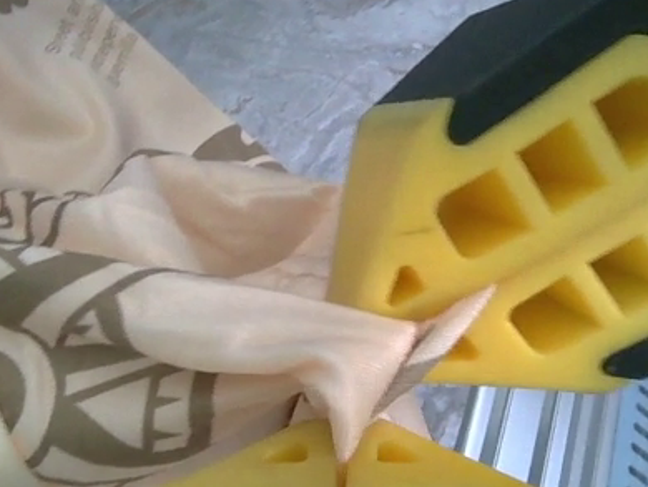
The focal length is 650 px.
Input: How far off is the spot at <396, 364> from whoever took this picture?
[1] 6 inches
[2] 3 inches
Output: 2
Input: What's the range from the camera to the spot at <348, 376>?
[1] 7 inches
[2] 2 inches
[3] 3 inches
Output: 3
Input: What's the distance to the spot at <429, 188> from the camera position?
[1] 2 inches
[2] 3 inches
Output: 2
Input: Is the spot at <520, 130> further away from the camera than the spot at <449, 403>?
[1] Yes
[2] No
Output: 2
Input: Is the spot at <186, 57> or the spot at <135, 416> the nearer one?
[1] the spot at <186, 57>
[2] the spot at <135, 416>
Output: 2
Input: Distance of the spot at <429, 188> relative to the spot at <449, 403>?
[1] 8 inches
[2] 17 inches
[3] 4 inches
[4] 2 inches
Output: 1
